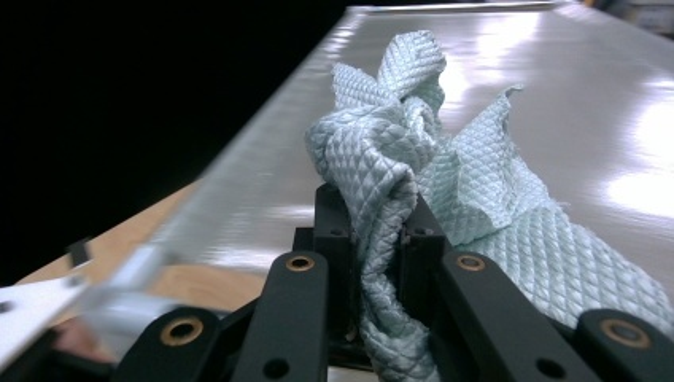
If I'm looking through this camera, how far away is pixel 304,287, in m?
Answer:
0.063 meters.
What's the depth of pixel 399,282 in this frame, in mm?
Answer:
79 millimeters.
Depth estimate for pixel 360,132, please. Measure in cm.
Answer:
8.9 centimeters.
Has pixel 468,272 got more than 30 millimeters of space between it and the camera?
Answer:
Yes.
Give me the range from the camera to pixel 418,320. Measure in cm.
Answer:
8.0 centimeters.
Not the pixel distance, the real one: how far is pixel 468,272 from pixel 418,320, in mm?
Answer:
20 millimeters.
